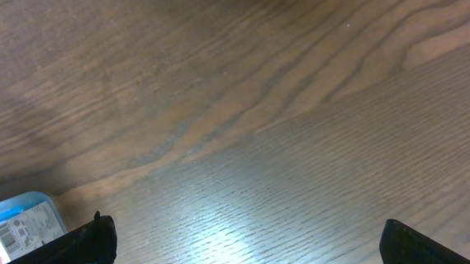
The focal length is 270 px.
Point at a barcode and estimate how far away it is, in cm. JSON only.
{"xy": [8, 241], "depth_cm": 20.7}
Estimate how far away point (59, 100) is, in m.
0.248
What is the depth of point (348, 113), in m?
0.244
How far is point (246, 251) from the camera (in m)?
0.264
